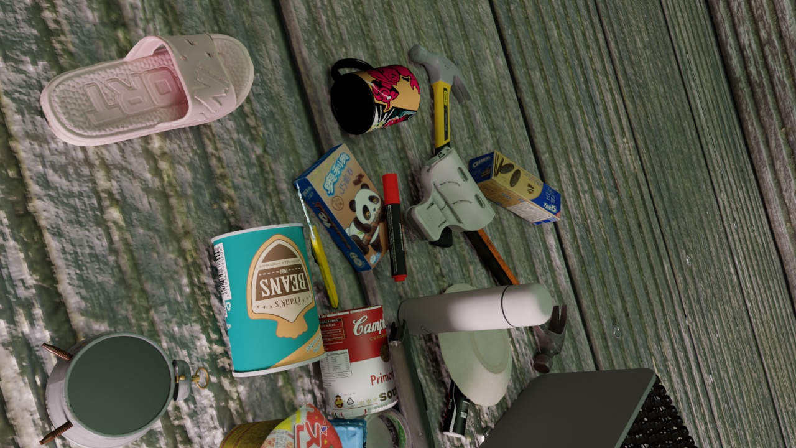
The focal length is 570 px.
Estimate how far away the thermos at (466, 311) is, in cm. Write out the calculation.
Edge pixels: (397, 317), (552, 303)
Actual span across the line of sight ≈ 20.2 cm
Span in the image = √((552 − 397)² + (317 − 303)²) = 156 px
Depth = focal length × actual span ÷ span in the image = 570 × 20.2 ÷ 156 = 73.8 cm
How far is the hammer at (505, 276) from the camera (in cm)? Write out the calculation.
Edge pixels: (476, 230), (549, 372)
Actual span across the line of sight ≈ 27.3 cm
Span in the image = √((549 − 476)² + (372 − 230)²) = 160 px
Depth = focal length × actual span ÷ span in the image = 570 × 27.3 ÷ 160 = 97.3 cm
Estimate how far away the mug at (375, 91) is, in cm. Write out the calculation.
Edge pixels: (330, 95), (420, 95)
Actual span across the line of sight ≈ 12.7 cm
Span in the image = 420 − 330 = 90 px
Depth = focal length × actual span ÷ span in the image = 570 × 12.7 ÷ 90 = 80.4 cm
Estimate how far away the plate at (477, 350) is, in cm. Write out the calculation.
Edge pixels: (458, 283), (489, 406)
Actual span across the line of sight ≈ 19.3 cm
Span in the image = √((489 − 458)² + (406 − 283)²) = 127 px
Depth = focal length × actual span ÷ span in the image = 570 × 19.3 ÷ 127 = 86.6 cm
